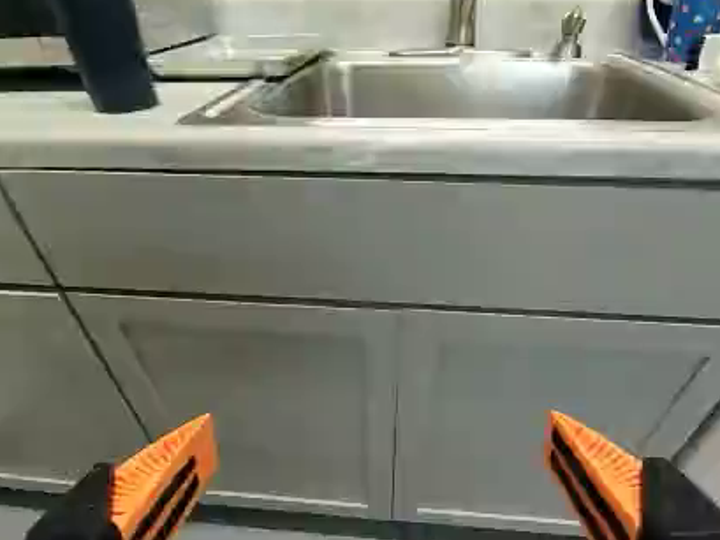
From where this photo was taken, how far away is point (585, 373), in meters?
Maybe 0.534m.
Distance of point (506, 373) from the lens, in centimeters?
Approximately 55.0cm.
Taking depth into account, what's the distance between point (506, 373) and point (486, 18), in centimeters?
It comes to 68.9cm.
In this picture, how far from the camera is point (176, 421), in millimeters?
That's 691mm.
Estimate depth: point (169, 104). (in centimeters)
I'd estimate 54.6cm.
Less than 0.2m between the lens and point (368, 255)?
No
